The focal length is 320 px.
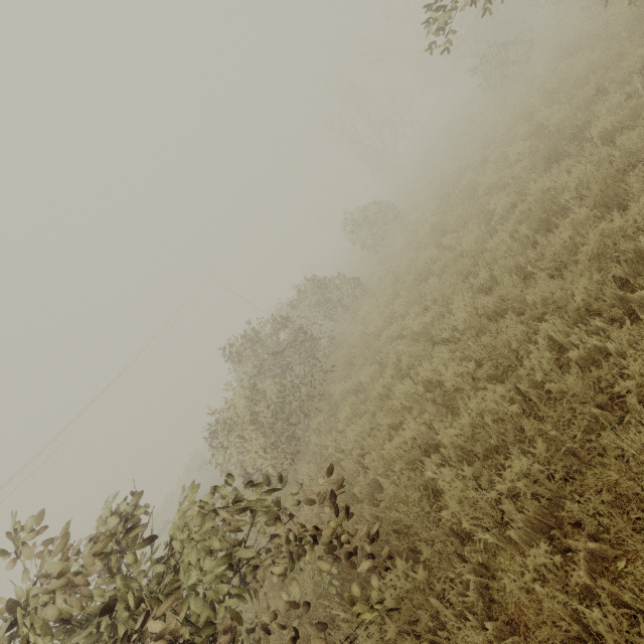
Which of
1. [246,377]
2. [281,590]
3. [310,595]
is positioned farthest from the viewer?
[246,377]

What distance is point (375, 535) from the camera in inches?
146

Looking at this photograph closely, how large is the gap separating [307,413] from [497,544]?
22.7 feet

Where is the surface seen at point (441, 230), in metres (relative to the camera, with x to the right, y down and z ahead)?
(3.66, -2.80, 9.89)

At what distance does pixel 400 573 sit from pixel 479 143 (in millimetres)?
13433

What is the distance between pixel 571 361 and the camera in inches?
145

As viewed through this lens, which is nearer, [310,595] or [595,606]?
[595,606]

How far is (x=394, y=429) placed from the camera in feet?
19.4

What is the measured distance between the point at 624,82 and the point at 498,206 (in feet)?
9.34

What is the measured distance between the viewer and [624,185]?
4156 millimetres

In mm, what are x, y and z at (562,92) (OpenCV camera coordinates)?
(6140, -5858, 8203)

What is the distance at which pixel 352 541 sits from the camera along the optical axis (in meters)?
4.70

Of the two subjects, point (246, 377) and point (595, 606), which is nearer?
point (595, 606)

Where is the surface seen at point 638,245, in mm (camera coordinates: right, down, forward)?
(3449, -839, 3510)

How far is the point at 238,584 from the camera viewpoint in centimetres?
383

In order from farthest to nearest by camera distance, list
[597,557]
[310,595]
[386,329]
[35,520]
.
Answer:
[386,329] > [310,595] > [35,520] > [597,557]

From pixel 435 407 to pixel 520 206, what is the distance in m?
4.33

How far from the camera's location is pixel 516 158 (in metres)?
8.01

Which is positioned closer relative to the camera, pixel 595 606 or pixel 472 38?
pixel 595 606

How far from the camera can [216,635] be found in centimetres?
338

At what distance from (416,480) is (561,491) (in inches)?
64.8

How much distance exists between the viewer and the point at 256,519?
14.0 ft

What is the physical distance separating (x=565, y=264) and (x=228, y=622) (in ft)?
19.2
